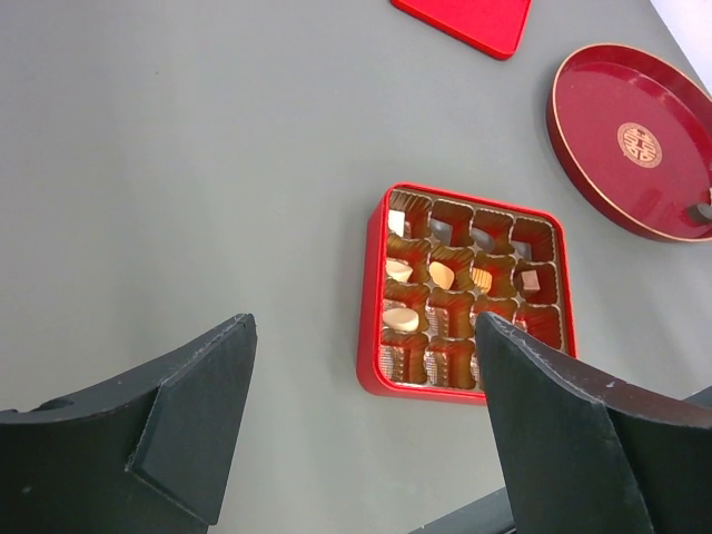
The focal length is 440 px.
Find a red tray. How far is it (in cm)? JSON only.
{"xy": [428, 364], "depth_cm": 39.4}
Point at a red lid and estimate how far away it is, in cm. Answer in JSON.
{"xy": [629, 121], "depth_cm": 58.9}
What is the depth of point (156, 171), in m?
0.393
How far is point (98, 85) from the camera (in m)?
0.407
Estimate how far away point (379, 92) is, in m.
0.493
